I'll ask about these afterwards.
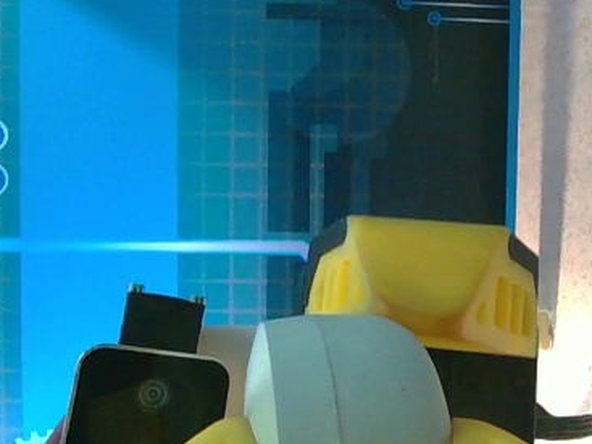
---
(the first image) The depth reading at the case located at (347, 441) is 3 inches.
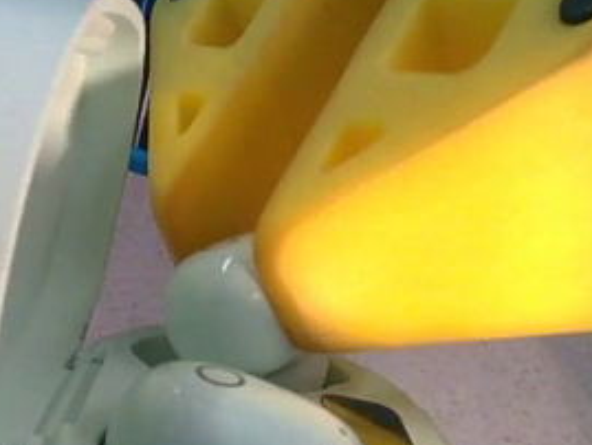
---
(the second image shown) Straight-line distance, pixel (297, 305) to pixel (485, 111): 1 inch.
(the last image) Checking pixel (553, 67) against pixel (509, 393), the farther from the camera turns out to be pixel (509, 393).
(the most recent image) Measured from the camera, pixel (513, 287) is 3 inches away.
